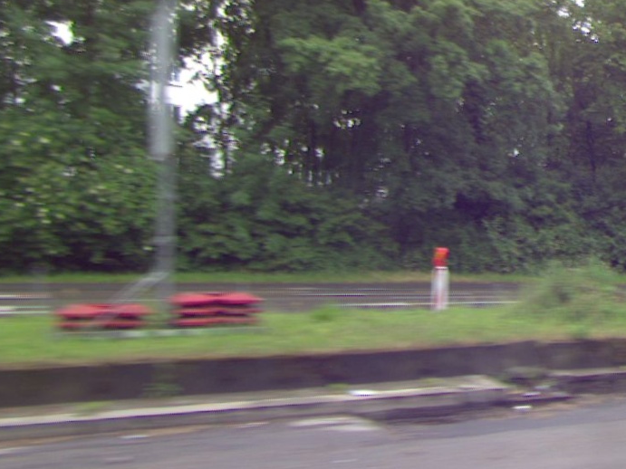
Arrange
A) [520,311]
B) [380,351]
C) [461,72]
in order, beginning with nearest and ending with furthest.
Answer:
[380,351], [520,311], [461,72]

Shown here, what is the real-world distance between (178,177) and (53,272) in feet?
15.0

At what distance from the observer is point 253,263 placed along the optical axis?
28.8m

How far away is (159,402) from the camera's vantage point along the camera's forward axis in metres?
8.13

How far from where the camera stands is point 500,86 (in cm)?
2734

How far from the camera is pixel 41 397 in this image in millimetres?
8216

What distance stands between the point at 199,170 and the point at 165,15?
21411 millimetres

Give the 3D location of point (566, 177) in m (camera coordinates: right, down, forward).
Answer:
(9.47, -2.07, 32.75)

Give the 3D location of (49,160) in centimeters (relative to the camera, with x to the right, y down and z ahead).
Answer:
(-689, -192, 2684)

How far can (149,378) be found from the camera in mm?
8497

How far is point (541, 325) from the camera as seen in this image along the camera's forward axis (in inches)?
391

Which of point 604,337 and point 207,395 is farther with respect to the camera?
point 604,337

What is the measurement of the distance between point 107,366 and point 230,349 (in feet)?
3.42

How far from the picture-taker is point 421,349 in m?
9.25

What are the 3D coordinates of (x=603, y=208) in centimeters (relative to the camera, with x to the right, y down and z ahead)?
(1117, -99, 3334)

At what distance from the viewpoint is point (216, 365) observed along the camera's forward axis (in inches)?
340

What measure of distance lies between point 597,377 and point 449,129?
21199mm

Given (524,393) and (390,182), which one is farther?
(390,182)

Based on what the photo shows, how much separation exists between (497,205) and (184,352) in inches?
987

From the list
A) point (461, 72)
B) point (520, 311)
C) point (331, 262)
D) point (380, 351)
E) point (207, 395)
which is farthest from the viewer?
point (331, 262)

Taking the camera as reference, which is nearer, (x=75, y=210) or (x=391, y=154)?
(x=75, y=210)

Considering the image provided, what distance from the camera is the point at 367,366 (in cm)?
910

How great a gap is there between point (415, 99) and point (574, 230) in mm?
8724
